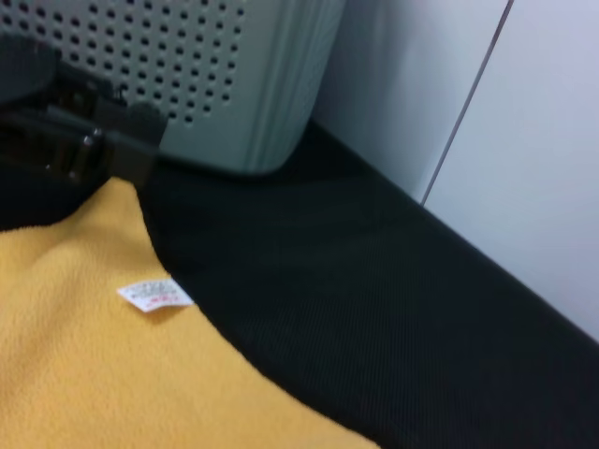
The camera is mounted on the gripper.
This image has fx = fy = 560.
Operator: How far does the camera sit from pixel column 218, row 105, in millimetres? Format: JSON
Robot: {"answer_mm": 371}
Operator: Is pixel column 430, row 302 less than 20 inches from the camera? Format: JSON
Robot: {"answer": true}
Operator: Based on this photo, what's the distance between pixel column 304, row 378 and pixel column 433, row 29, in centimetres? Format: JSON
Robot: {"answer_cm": 31.9}
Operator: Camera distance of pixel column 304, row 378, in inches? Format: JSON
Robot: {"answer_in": 10.6}
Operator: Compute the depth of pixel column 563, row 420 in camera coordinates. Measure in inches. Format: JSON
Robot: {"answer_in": 11.7}
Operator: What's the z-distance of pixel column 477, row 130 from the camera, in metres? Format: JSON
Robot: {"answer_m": 0.446}
